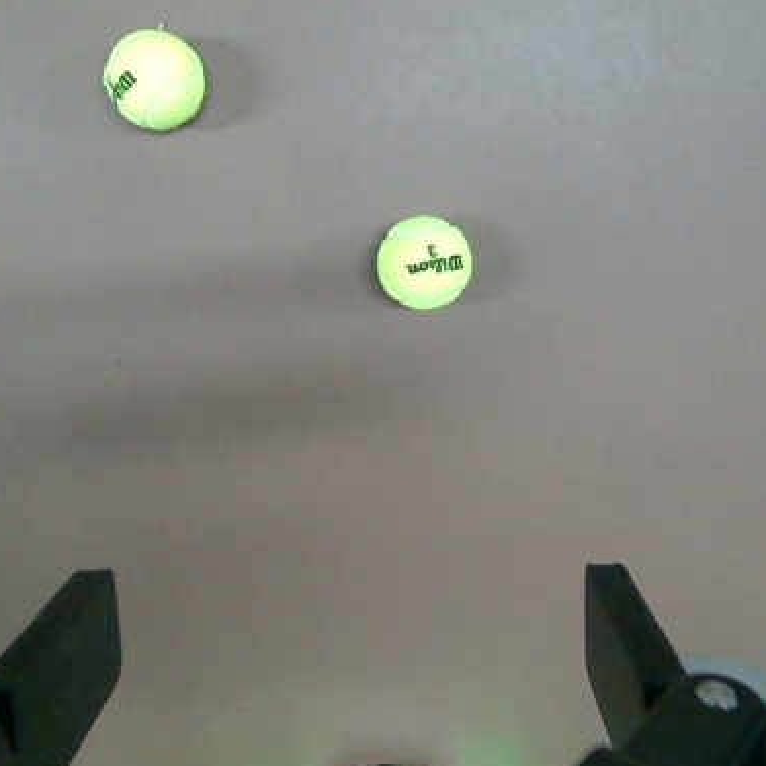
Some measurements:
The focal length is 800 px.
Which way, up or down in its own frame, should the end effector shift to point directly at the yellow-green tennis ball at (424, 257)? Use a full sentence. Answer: For pointing at the yellow-green tennis ball at (424, 257), the required vertical shift in the gripper's frame is up.
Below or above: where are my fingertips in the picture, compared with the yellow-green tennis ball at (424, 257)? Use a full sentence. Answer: The fingertips appear below the yellow-green tennis ball at (424, 257) in the picture.
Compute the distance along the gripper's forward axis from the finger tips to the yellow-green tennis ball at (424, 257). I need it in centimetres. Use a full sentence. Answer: Projected onto the approach axis, the distance from the fingertips to the yellow-green tennis ball at (424, 257) comes to 39.4cm.
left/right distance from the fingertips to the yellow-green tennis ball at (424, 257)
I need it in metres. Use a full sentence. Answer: Relative to the jaws, the side-to-side position of the yellow-green tennis ball at (424, 257) is 0.029m to the right.
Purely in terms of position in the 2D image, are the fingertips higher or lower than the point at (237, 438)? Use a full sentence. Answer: In the 2D image, the fingertips appear lower than the point at (237, 438).
